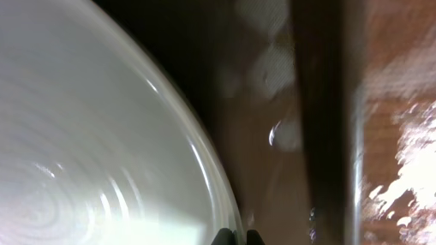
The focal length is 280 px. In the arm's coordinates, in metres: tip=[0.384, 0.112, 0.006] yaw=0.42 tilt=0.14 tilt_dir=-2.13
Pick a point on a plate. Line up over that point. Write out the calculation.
Plate: pixel (69, 159)
Going straight down, the gripper lands at: (242, 211)
Error right in the picture ≈ -0.066 m
Error up in the picture ≈ 0.020 m
Picture right, in the arm's axes = (cos(yaw), sin(yaw)) = (cos(0.42), sin(0.42)) = (0.913, 0.408)
Picture up, in the arm's axes = (-sin(yaw), cos(yaw)) = (-0.408, 0.913)
Move = error right * picture right + error up * picture up = -0.066 * (0.913, 0.408) + 0.020 * (-0.408, 0.913) = (-0.068, -0.009) m
New position = tip + move = (0.384, 0.112) + (-0.068, -0.009) = (0.316, 0.103) m
Distance to move = sqrt((-0.068)^2 + (-0.009)^2) = 0.069 m
Lined up to begin with (within 0.02 m)? 0.069 >= 0.02, so no
